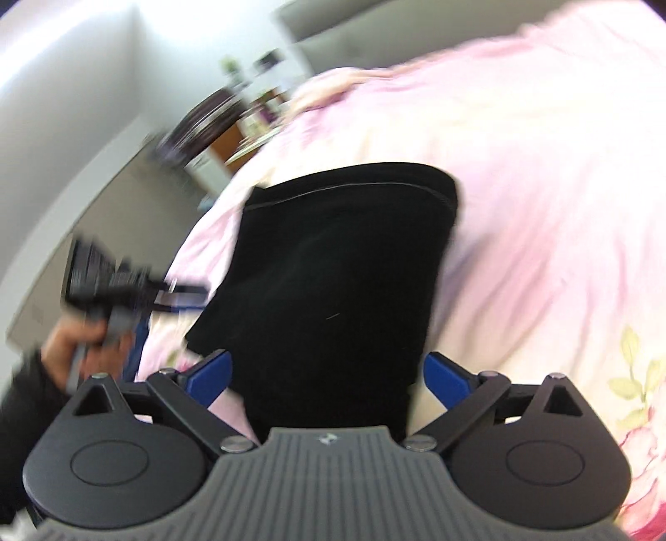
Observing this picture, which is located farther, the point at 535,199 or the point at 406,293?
the point at 535,199

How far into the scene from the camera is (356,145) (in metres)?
0.569

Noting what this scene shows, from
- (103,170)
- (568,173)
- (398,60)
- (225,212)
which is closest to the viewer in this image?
(568,173)

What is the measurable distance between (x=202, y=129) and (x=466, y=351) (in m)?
2.063

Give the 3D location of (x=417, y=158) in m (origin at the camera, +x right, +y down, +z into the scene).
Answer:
(0.132, -0.182, 0.436)

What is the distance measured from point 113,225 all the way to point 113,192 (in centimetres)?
35.0

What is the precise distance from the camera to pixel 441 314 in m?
0.260

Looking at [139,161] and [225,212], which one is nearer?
[225,212]

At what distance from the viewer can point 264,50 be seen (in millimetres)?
1447

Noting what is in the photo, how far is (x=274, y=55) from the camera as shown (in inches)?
57.41

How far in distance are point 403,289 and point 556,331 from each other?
121mm

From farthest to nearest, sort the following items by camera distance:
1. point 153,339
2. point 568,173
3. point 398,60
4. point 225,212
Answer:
point 398,60
point 225,212
point 153,339
point 568,173

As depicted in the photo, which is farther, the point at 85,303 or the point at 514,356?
the point at 85,303

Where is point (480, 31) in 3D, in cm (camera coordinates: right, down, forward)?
(48.4, -79.4, 67.2)

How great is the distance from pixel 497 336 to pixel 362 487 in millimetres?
208

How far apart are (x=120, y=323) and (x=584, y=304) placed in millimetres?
449

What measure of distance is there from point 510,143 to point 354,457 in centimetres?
42.9

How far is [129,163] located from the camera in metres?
2.620

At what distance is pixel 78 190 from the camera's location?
2281 mm

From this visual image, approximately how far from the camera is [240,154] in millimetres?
1691

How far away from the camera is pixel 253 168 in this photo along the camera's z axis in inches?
32.93

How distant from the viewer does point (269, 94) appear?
168.8 centimetres

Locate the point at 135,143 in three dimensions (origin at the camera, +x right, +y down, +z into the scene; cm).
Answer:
(-208.7, -144.5, 263.5)
